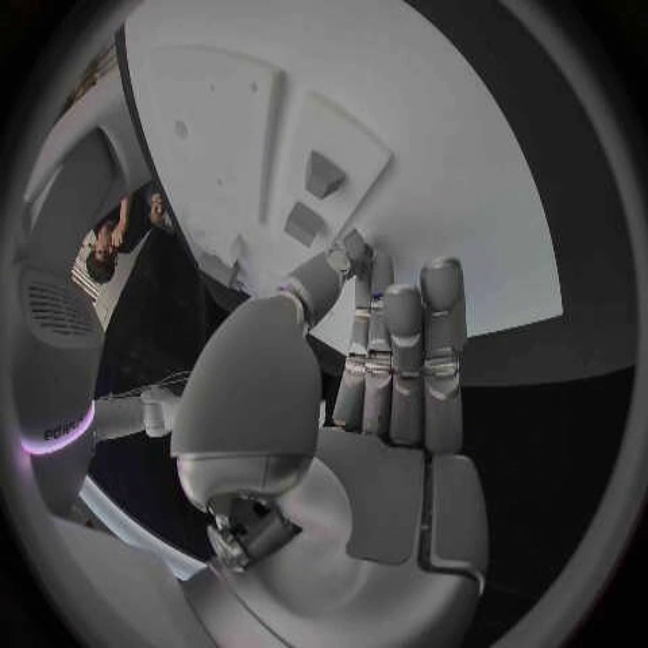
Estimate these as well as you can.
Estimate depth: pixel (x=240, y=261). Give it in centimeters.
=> The distance from the camera to pixel (x=240, y=261) is 25 centimeters.
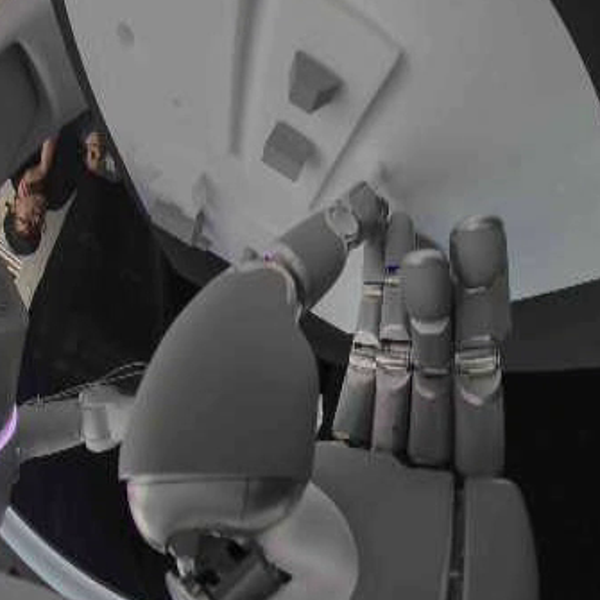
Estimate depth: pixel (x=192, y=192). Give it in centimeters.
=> The distance from the camera to pixel (x=192, y=192) is 20 centimeters.
